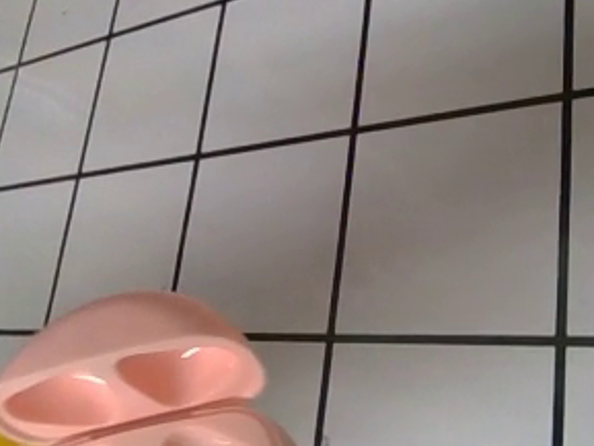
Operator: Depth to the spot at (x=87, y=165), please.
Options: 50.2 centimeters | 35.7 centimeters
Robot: 50.2 centimeters
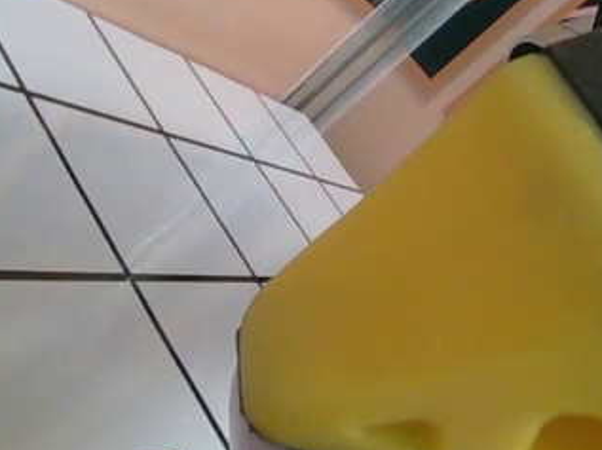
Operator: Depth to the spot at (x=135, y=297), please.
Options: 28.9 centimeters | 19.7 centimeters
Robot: 28.9 centimeters
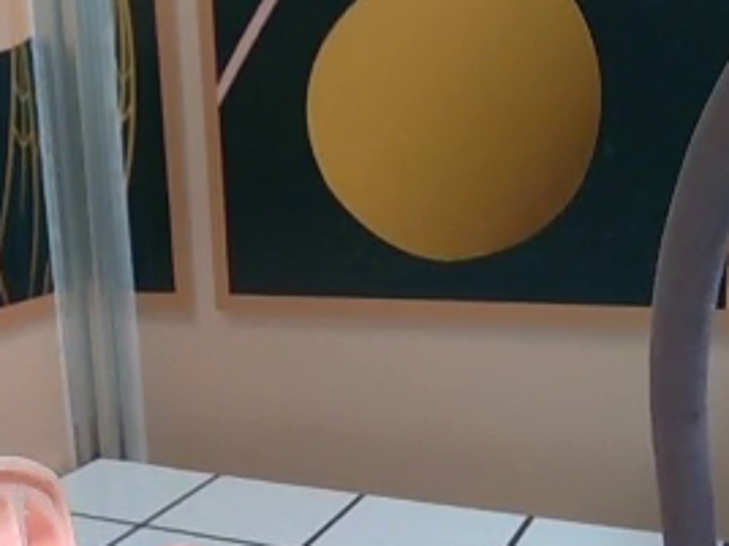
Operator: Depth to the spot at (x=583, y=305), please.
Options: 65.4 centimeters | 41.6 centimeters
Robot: 65.4 centimeters
